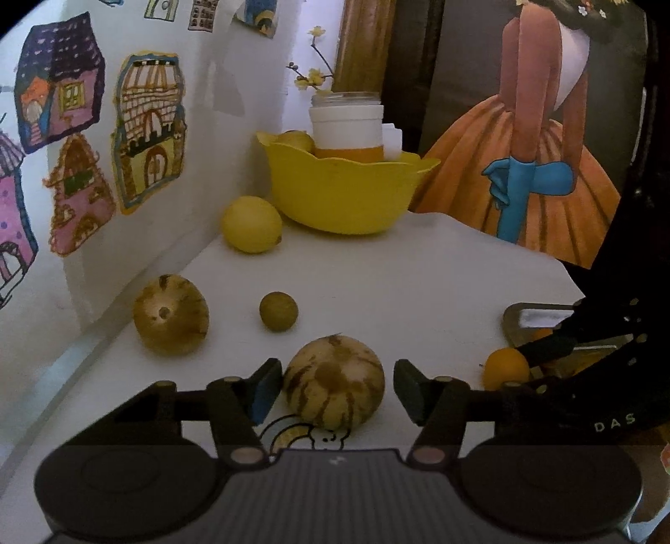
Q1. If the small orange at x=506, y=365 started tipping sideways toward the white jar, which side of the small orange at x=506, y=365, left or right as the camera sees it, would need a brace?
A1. left

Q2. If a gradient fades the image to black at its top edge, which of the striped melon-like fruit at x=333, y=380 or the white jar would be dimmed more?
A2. the white jar

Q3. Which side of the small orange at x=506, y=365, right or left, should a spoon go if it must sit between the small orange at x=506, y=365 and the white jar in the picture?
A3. left

